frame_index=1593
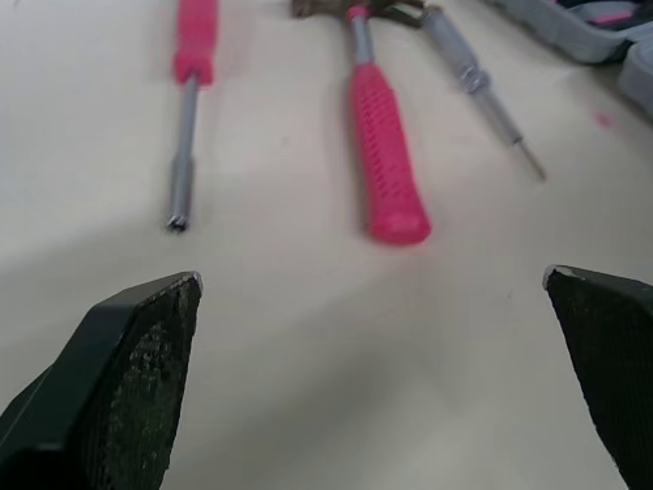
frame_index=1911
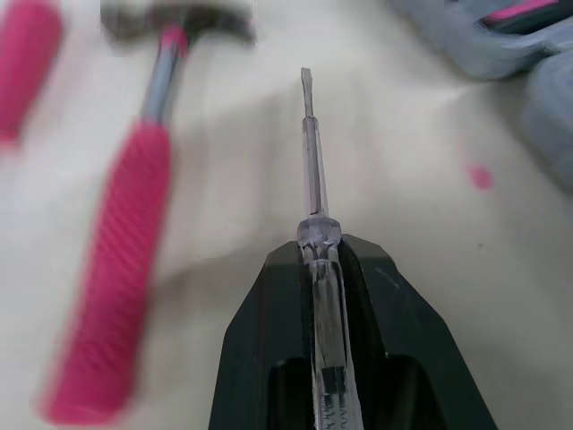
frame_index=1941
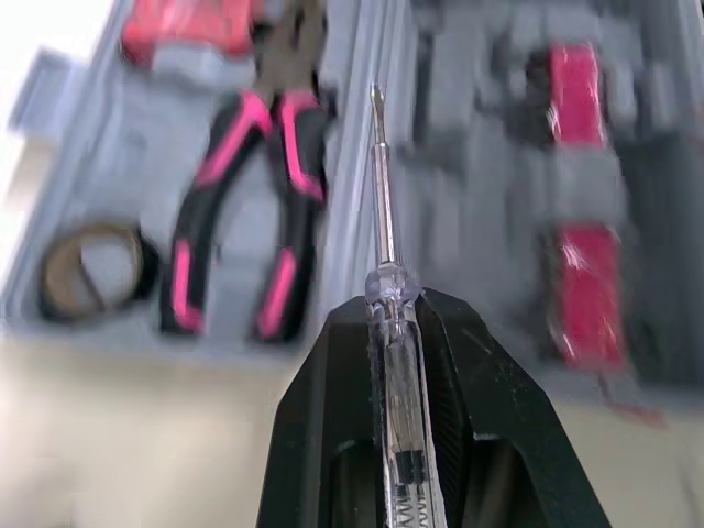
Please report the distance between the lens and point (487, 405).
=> I'd estimate 6.1 centimeters.
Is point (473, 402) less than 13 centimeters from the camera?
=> Yes
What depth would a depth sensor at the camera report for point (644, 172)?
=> That's 16.2 centimeters.
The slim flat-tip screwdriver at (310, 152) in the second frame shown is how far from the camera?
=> The slim flat-tip screwdriver at (310, 152) in the second frame shown sits about 11.3 centimeters away.
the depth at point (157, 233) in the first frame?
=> Depth: 17.5 centimeters.
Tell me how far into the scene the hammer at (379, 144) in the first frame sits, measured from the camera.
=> The camera is 20.0 centimeters from the hammer at (379, 144) in the first frame.
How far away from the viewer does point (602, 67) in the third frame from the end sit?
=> 26.1 centimeters from the camera.
